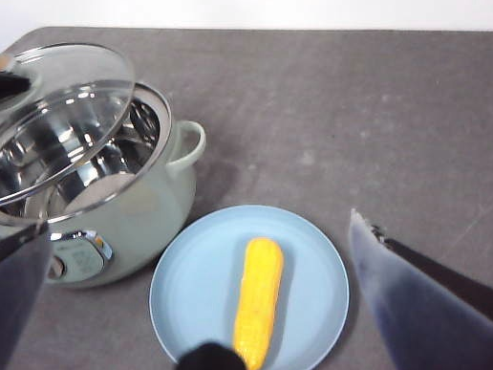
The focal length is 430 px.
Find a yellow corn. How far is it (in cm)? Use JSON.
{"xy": [264, 262], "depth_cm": 43.0}
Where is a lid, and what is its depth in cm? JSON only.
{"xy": [28, 140], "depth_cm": 53.6}
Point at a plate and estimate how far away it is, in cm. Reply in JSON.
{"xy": [200, 269], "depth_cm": 47.9}
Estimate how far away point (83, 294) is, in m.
0.49
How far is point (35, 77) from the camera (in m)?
0.51
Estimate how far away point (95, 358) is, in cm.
43.5
